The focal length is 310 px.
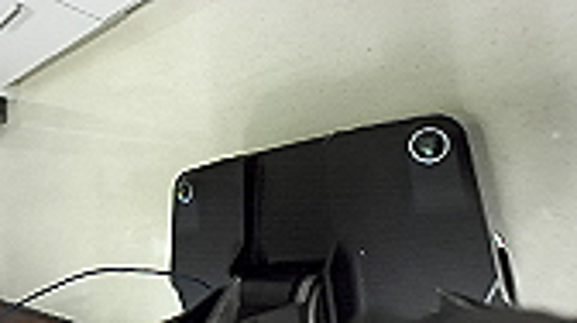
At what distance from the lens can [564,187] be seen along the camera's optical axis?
23.45 inches

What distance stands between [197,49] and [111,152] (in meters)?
0.637

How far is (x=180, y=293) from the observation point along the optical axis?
697mm

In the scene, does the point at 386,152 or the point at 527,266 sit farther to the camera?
the point at 527,266

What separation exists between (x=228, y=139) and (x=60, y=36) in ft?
3.356

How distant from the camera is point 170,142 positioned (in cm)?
118.5

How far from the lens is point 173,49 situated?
3.974 feet

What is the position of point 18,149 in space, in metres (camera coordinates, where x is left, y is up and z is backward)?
(1.662, 0.067, -1.906)

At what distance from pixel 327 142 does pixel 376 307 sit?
278 millimetres

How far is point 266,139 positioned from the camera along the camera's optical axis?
959 mm

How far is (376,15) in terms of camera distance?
81.2cm

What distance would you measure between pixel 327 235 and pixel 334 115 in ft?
1.295

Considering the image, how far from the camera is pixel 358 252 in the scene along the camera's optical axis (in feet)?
1.624

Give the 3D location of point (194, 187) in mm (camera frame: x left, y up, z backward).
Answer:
(219, -63, -724)

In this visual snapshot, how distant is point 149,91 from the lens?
127.1 centimetres

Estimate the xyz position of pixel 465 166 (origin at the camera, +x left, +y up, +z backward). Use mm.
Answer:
(-253, -9, -443)

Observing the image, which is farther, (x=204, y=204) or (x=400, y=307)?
(x=204, y=204)

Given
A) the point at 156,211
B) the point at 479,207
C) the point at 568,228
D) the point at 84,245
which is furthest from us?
the point at 84,245

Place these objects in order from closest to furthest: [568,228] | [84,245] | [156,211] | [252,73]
[568,228] < [252,73] < [156,211] < [84,245]

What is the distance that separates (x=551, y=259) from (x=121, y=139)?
147.3cm

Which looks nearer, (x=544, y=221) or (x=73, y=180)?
(x=544, y=221)

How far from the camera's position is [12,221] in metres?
1.895

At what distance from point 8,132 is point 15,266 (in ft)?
2.818
